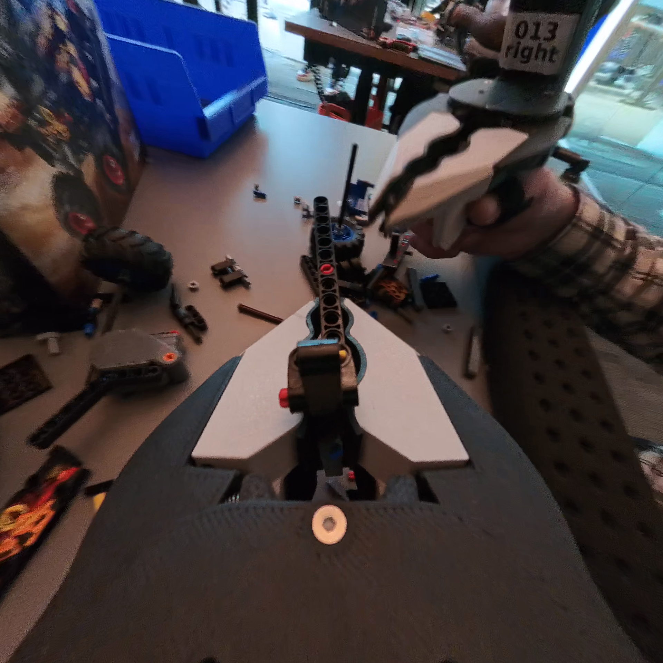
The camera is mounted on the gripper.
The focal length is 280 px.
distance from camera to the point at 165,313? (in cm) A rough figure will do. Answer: 22
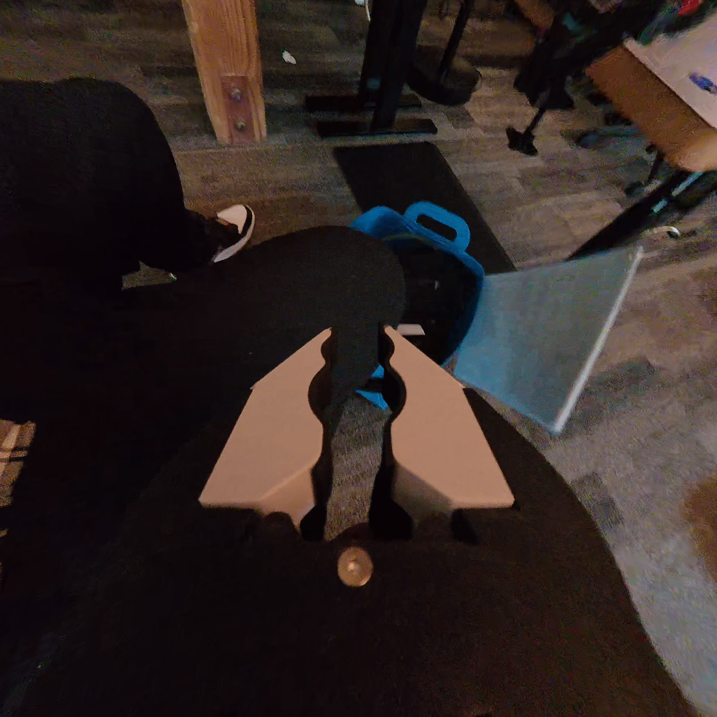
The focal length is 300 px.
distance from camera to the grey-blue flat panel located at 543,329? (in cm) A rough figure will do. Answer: 56
